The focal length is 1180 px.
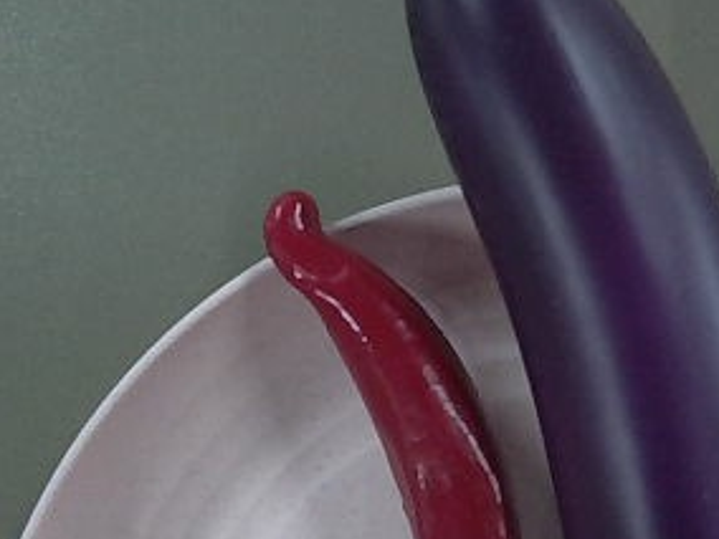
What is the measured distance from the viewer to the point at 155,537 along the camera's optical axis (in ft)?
0.790

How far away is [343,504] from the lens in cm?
24.1

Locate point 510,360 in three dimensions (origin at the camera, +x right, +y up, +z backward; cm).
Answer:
(3.1, -1.9, -23.9)

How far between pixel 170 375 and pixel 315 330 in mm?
31

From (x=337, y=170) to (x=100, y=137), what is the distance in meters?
0.061

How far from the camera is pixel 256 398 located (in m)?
0.243

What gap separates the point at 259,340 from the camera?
0.239 meters

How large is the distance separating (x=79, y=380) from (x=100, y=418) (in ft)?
0.155

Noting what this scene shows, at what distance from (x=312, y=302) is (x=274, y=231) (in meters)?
0.016

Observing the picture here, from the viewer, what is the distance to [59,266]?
11.14 inches

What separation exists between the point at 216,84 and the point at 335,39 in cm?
3.1

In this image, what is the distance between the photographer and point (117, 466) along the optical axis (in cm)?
23.6

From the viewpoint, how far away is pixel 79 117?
29.3cm

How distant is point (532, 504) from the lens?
0.232 metres

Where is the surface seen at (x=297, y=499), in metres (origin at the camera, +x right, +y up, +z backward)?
(-0.013, -0.048, -0.242)

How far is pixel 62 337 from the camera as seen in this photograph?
0.912ft

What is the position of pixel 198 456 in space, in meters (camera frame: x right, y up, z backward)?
(-0.033, -0.039, -0.242)
